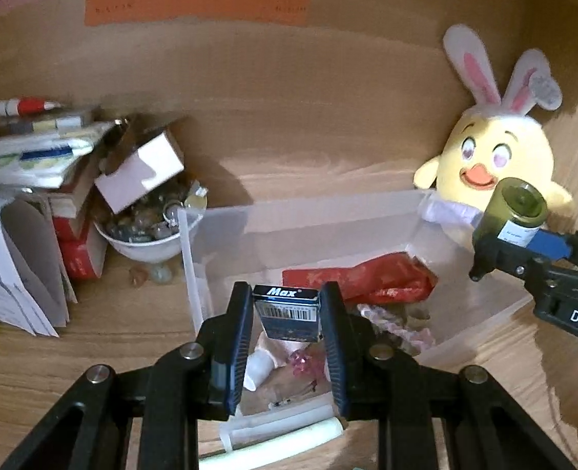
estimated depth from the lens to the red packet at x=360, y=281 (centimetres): 27
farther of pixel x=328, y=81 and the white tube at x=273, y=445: pixel x=328, y=81
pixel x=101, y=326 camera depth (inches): 9
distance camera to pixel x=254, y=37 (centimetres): 25
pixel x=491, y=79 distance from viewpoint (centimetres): 29
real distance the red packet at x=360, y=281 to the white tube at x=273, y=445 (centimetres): 15
